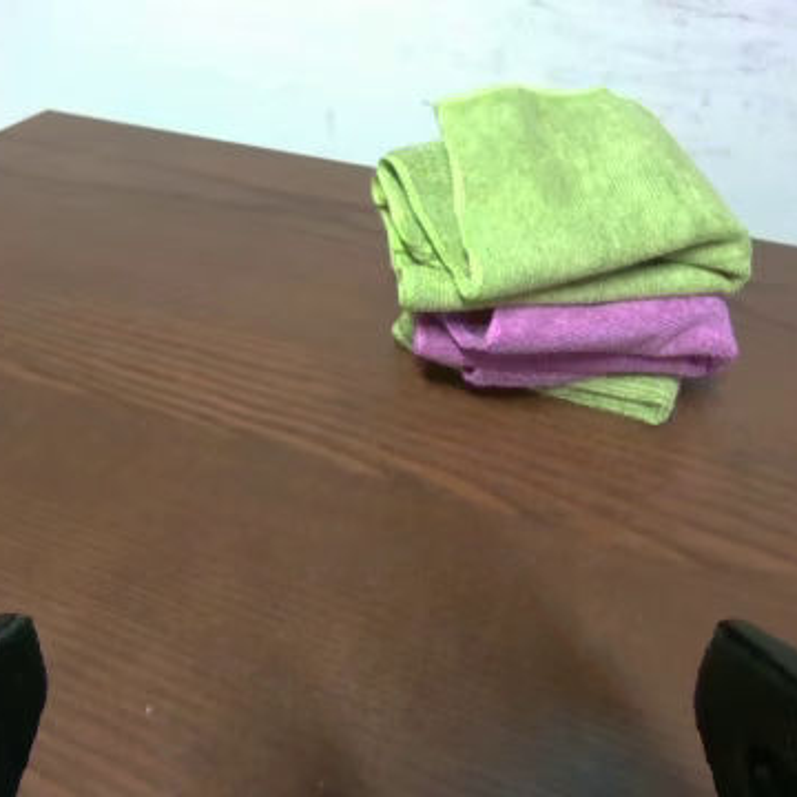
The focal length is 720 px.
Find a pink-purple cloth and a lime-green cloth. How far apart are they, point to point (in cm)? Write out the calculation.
Pink-purple cloth: pixel (603, 339), depth ≈ 32.6 cm
Lime-green cloth: pixel (570, 187), depth ≈ 32.7 cm
Difference across the image ≈ 7.1 cm
Depth difference = 32.7 - 32.6 = 0.1 cm
Straight-line distance = sqrt(difference across the image^2 + depth difference^2) = sqrt(7.1^2 + 0.1^2) = 7.1 cm
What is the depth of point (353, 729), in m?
0.240
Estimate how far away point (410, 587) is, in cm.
28.5
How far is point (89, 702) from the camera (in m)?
0.243
